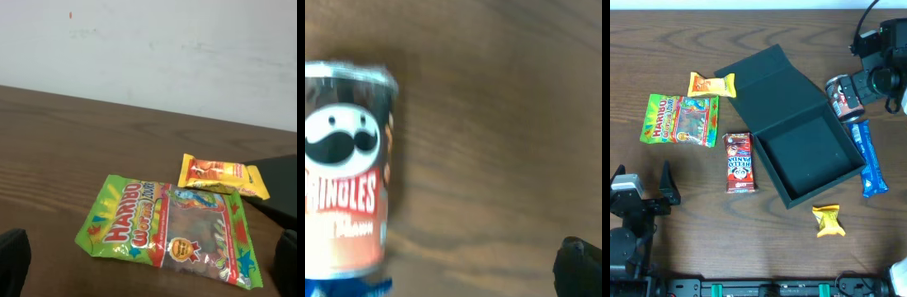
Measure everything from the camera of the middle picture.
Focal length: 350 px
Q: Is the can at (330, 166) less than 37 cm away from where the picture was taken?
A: Yes
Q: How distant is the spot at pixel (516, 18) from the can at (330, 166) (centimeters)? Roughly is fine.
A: 18 cm
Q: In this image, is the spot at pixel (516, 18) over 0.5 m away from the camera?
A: No
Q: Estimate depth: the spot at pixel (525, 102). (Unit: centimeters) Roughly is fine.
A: 27 cm
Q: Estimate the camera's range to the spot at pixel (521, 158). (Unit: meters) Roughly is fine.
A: 0.27 m
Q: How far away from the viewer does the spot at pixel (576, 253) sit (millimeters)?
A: 92 mm
